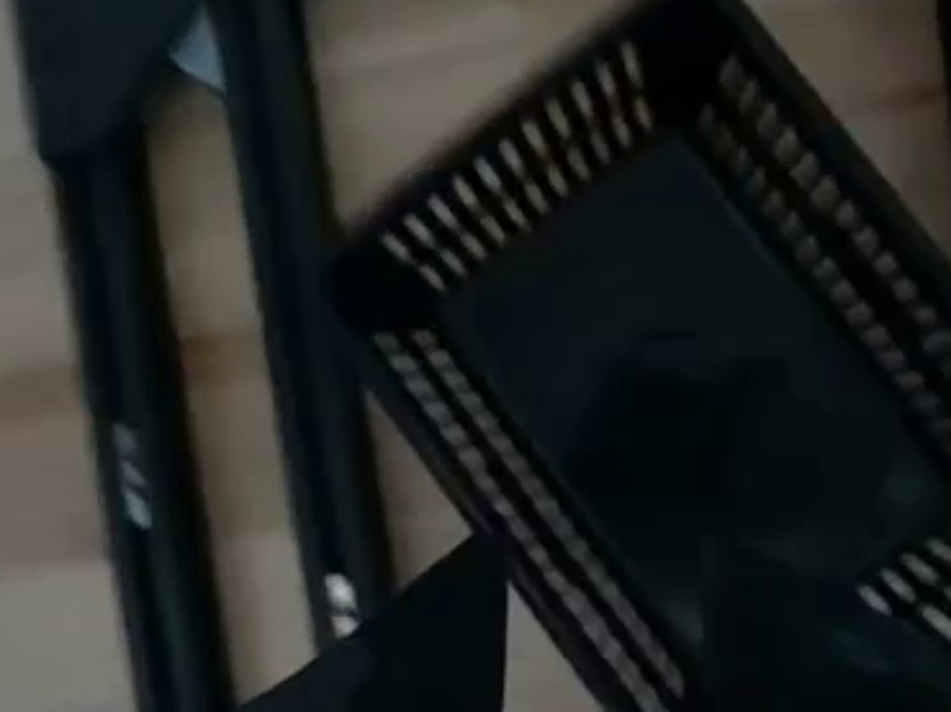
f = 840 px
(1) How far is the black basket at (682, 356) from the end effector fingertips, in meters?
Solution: 0.122 meters
